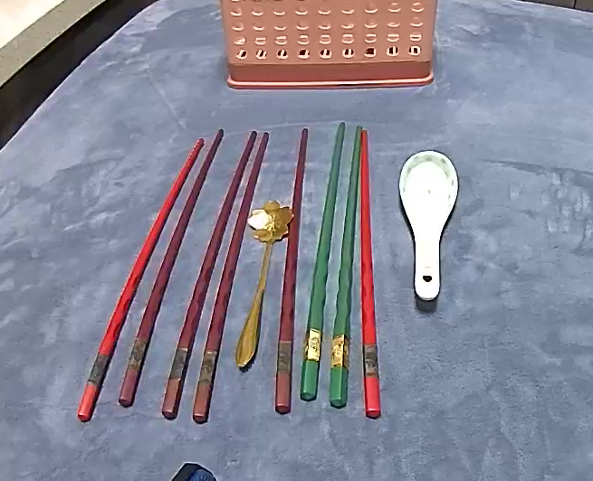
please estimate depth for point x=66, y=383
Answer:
Maybe 30.2 cm.
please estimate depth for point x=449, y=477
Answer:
Maybe 23.3 cm.
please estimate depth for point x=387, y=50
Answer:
Maybe 46.2 cm.
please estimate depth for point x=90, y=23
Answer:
Maybe 70.7 cm.
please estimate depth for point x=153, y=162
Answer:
Maybe 43.9 cm.
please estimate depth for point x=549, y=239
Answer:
Maybe 33.1 cm.
